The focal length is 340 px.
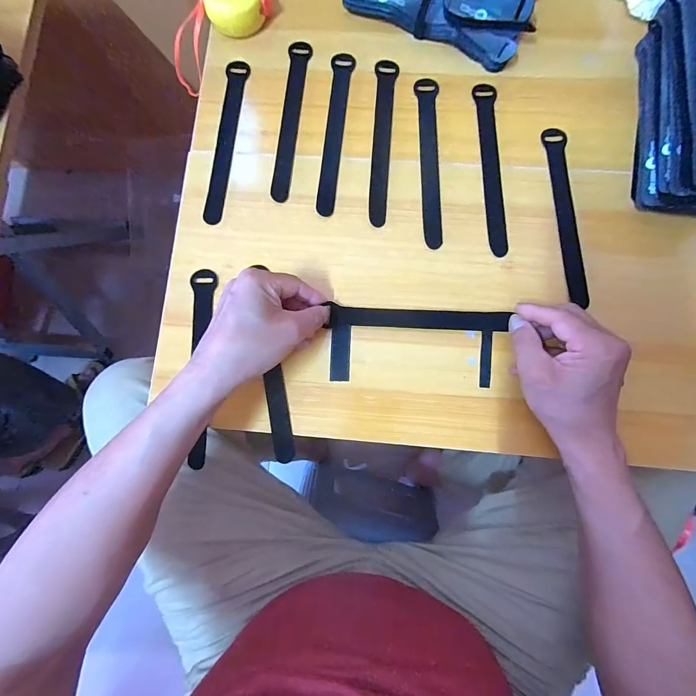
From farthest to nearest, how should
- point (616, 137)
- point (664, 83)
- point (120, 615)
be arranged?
1. point (120, 615)
2. point (616, 137)
3. point (664, 83)

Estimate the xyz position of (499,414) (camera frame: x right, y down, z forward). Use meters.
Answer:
(0.144, 0.064, 0.324)

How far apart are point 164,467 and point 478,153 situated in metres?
0.42

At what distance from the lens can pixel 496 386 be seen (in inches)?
12.98

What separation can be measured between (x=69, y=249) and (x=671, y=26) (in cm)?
104.0

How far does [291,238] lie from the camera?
1.203 ft

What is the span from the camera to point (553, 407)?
0.920 feet

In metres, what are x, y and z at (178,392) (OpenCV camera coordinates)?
(-0.124, 0.033, 0.250)

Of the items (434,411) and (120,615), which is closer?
(434,411)

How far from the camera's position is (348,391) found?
1.110ft

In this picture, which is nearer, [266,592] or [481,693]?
[481,693]

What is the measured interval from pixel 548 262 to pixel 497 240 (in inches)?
2.18

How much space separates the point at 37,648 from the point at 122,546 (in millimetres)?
63

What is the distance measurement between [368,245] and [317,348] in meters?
0.12

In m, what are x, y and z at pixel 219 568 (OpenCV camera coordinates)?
(-0.139, 0.240, 0.370)

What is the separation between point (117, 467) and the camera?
23.9 cm

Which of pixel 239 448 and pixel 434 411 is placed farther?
pixel 239 448

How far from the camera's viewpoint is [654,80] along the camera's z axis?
1.112 ft

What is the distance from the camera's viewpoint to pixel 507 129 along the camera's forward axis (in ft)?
1.21

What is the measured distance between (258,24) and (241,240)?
10.29 inches

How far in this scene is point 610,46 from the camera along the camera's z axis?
15.03 inches

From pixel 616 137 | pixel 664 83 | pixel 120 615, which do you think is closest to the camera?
pixel 664 83

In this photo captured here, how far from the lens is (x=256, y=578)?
1.282 feet
